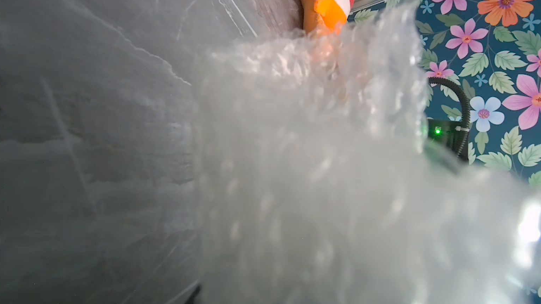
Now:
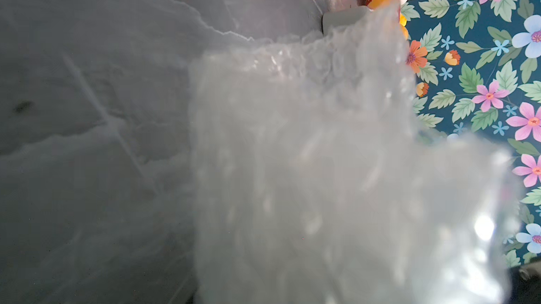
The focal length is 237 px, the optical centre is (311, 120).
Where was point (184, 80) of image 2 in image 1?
[146, 116]
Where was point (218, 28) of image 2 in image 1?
[186, 79]
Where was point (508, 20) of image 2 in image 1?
[457, 100]
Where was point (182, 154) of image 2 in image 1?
[131, 180]
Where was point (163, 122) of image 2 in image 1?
[119, 147]
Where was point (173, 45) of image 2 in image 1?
[142, 86]
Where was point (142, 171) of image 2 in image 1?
[86, 189]
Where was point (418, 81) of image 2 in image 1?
hidden
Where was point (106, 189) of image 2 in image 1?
[45, 198]
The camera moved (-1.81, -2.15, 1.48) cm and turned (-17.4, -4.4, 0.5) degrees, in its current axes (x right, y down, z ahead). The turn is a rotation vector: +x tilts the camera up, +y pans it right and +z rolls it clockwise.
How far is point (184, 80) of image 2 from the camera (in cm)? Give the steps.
Same point in image 1: (146, 116)
Lens distortion: small
With the camera's turn undone = (146, 116) rotated by (17.4, 4.4, -0.5) degrees = (164, 45)
Shift in y = 45 - 80 = -35 px
Pixels from centre = 45 - 120 = -75 px
Depth = (focal length * move down - pixels from centre * move ahead) / shift = (237 * (-2.15) - (-75) * 1.48) / (-35) = (-509.55 - (-111)) / (-35) = -398.55 / (-35) = 11.4 cm
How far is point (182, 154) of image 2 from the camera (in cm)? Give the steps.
Same point in image 1: (131, 180)
Lens distortion: small
With the camera's turn undone = (131, 180) rotated by (17.4, 4.4, -0.5) degrees = (163, 107)
Shift in y = 107 - 154 = -47 px
Pixels from centre = 107 - 120 = -13 px
Depth = (focal length * move down - pixels from centre * move ahead) / shift = (237 * (-2.15) - (-13) * 1.48) / (-47) = (-509.55 - (-19.24)) / (-47) = -490.31 / (-47) = 10.4 cm
